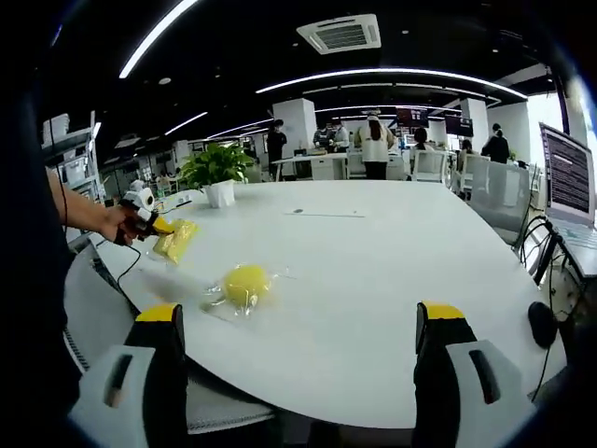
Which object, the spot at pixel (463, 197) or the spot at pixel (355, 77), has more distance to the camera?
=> spot at pixel (355, 77)
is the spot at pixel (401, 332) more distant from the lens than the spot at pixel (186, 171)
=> No.
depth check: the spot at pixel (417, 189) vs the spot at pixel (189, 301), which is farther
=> spot at pixel (417, 189)
